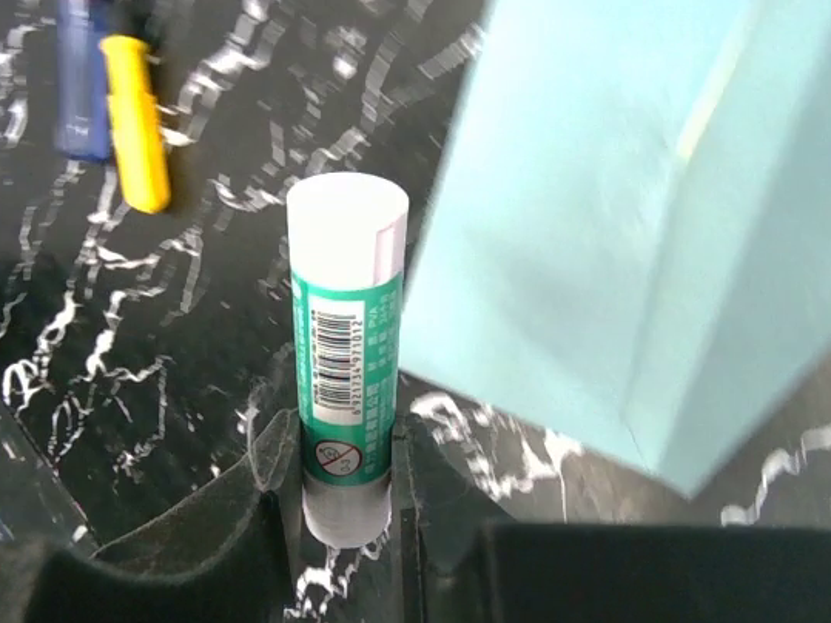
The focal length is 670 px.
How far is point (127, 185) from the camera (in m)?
0.324
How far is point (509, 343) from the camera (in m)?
0.254
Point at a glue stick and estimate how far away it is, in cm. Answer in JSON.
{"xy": [344, 204], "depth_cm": 10.5}
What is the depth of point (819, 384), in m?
0.211
